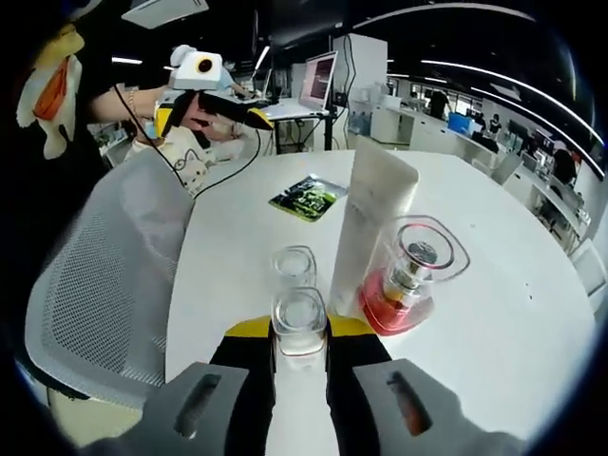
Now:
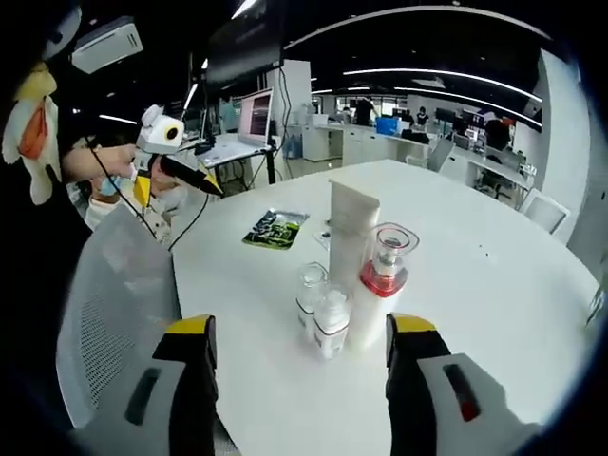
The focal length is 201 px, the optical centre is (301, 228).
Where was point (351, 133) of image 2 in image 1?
[421, 122]
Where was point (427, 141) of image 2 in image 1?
[496, 149]
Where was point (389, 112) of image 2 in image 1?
[463, 111]
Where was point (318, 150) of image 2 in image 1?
[387, 132]
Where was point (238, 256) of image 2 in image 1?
[260, 219]
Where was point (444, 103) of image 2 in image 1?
[518, 116]
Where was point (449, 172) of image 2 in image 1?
[512, 189]
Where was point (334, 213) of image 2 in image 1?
[354, 185]
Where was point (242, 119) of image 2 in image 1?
[305, 81]
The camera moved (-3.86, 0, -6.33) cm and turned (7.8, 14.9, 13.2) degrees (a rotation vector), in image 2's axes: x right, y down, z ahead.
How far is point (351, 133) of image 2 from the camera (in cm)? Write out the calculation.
In image 1: (421, 122)
Lens distortion: too large to triangulate
Depth by eye ≈ 275.0 cm
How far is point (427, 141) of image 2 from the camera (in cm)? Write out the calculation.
In image 1: (496, 149)
Lens distortion: too large to triangulate
Depth by eye ≈ 196.1 cm
